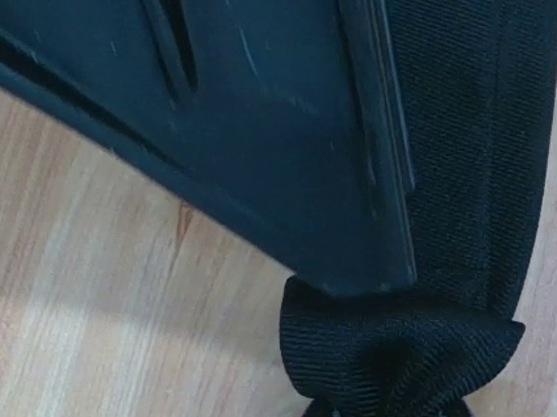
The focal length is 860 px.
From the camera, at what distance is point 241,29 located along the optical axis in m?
0.098

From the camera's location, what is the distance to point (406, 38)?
16.3 centimetres

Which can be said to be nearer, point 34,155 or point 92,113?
point 92,113

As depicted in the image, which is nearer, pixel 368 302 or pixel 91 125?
pixel 91 125

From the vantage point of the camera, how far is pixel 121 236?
175 millimetres

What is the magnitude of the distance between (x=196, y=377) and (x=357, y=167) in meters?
0.074

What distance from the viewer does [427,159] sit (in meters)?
0.155

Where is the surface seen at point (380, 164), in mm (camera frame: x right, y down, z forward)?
(12, -5, 103)

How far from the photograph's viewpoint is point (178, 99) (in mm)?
103

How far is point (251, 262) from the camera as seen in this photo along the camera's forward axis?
167 millimetres

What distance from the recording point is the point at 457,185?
153mm

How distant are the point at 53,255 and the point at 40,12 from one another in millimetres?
85

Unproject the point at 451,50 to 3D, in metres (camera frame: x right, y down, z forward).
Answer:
(0.033, -0.030, 0.161)

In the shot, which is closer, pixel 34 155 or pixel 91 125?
pixel 91 125

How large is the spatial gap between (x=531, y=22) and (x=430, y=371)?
0.236 ft

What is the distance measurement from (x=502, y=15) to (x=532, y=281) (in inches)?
2.02

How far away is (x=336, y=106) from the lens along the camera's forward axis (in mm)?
101

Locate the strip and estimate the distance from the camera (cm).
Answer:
(486, 33), 16.1 cm
